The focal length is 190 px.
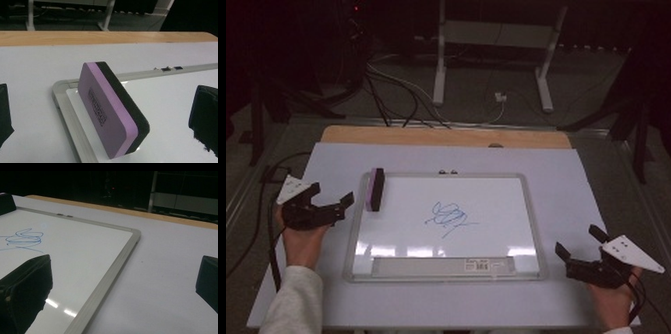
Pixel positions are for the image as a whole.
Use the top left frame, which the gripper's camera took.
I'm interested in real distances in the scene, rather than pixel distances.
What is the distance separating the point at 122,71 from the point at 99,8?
1771 mm

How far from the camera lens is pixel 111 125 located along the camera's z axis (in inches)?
7.21

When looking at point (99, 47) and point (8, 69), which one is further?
point (99, 47)

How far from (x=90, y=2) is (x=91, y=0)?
0.73 inches

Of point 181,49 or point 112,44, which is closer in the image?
point 112,44

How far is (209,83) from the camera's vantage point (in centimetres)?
37.3

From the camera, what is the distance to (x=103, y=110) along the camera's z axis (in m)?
0.194

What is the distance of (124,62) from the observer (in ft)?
1.187

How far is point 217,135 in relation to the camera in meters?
0.082

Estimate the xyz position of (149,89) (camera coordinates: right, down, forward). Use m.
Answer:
(0.062, 0.014, 0.304)

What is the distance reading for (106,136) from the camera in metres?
0.194

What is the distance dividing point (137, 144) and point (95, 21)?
2.097 metres

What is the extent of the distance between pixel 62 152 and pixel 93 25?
1.981 meters

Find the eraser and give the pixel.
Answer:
(114, 110)

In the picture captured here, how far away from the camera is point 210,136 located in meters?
0.085

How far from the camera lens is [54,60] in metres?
0.310

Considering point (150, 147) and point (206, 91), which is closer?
point (206, 91)

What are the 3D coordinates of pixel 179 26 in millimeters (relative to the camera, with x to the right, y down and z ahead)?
(503, -399, 1445)
